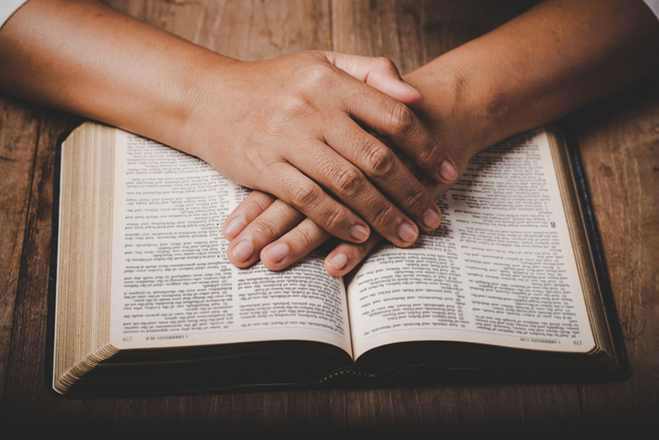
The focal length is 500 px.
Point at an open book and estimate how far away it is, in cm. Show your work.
Position in the image: (306, 314)
Endpoints: (51, 278), (606, 287)
Apparent span = √((606 − 51)² + (287 − 278)²) = 555 px
Actual span ≈ 28.5 cm
Distance = focal length × actual span ÷ apparent span = 500 × 28.5 ÷ 555 = 25.7 cm
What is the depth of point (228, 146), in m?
0.267
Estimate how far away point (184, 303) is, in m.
0.248
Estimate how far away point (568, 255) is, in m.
0.275
